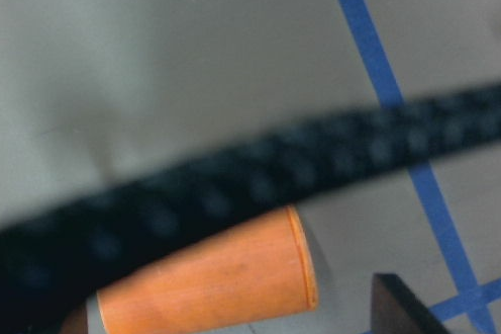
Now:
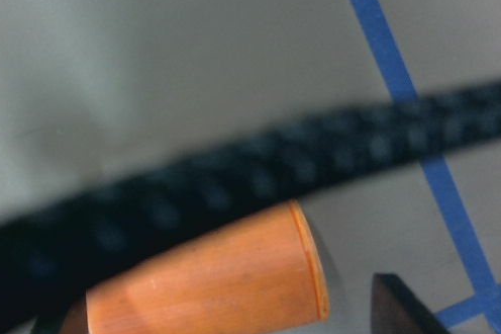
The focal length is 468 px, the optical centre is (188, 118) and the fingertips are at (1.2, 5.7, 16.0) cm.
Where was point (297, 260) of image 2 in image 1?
[289, 253]
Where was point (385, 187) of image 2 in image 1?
[375, 192]
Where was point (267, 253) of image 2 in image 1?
[262, 246]
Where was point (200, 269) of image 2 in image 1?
[201, 258]
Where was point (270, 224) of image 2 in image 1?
[266, 222]
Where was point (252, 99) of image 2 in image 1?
[252, 105]
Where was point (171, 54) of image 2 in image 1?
[181, 62]
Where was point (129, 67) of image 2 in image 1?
[143, 73]
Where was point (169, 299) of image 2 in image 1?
[172, 284]
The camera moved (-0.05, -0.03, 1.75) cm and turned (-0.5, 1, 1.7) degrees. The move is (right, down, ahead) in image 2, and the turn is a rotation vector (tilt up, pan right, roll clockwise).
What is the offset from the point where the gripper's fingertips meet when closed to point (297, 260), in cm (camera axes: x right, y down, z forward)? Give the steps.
In image 1: (289, 253)
Lens distortion: small
With the camera's turn undone = (289, 253) rotated by (0.5, -1, -1.7) degrees = (284, 245)
Parallax in y = 245 - 260 = -15 px
Pixels from centre = 245 - 118 = 127 px
Depth = (focal length · move down - pixels from centre · move ahead) / parallax = (468 · (-0.03) - 127 · 1.75) / (-15) = (-14.04 - 222.25) / (-15) = -236.29 / (-15) = 15.8 cm
Right of the camera = (x - centre x) · depth / focal length = (297 - 188) · 15.8 / 468 = 3.7 cm
Down from the camera = (y - centre y) · depth / focal length = (260 - 118) · 15.8 / 468 = 4.8 cm
From the fingertips = (right, down, depth) - fingertips = (3.7, 4.8, 15.8) - (1.2, 5.7, 16.0) = (2.5, -0.9, -0.2) cm
Between the fingers? maybe
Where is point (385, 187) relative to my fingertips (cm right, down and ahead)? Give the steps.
In image 1: (375, 192)
Lens distortion: small
With the camera's turn undone = (375, 192) rotated by (0.5, -1, -1.7) degrees = (367, 182)
Parallax in x = 367 - 385 = -18 px
Pixels from centre = 367 - 188 = 179 px
Depth = (focal length · move right - pixels from centre · move ahead) / parallax = (468 · (-0.05) - 179 · 1.75) / (-18) = (-23.4 - 313.25) / (-18) = -336.65 / (-18) = 18.7 cm
Right of the camera = (x - centre x) · depth / focal length = (385 - 188) · 18.7 / 468 = 7.9 cm
Down from the camera = (y - centre y) · depth / focal length = (187 - 118) · 18.7 / 468 = 2.8 cm
From the fingertips = (right, down, depth) - fingertips = (7.9, 2.8, 18.7) - (1.2, 5.7, 16.0) = (6.7, -2.9, 2.7) cm
Between the fingers? no
